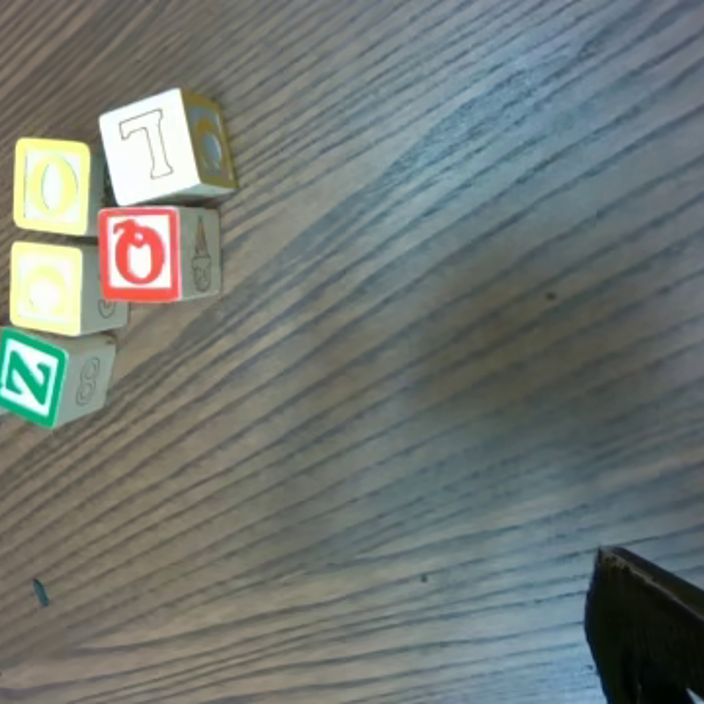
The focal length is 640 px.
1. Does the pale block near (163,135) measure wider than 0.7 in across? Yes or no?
Yes.
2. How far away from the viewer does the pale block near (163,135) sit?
About 19 cm.
